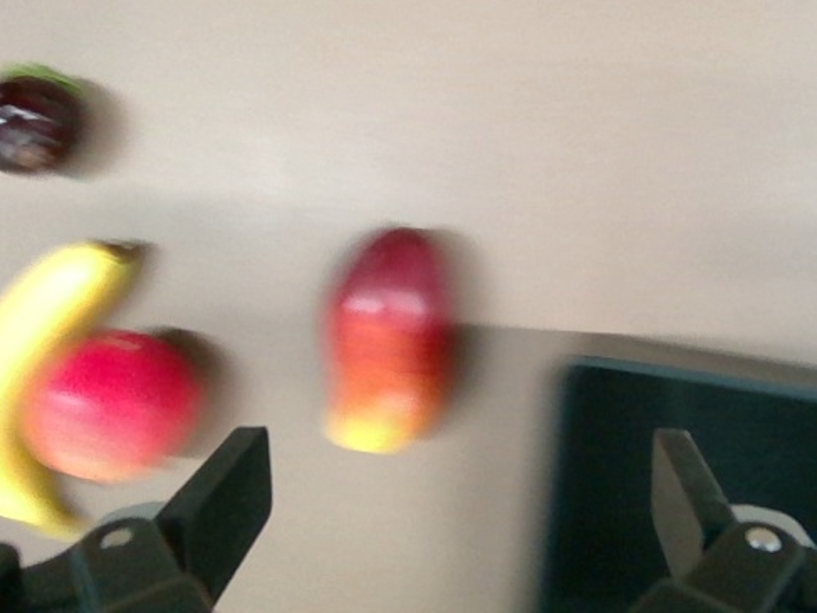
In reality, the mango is 6.6 cm wide.
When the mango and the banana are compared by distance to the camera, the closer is the mango.
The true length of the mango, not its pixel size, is 11.4 cm.
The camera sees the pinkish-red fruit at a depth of 33.5 cm.
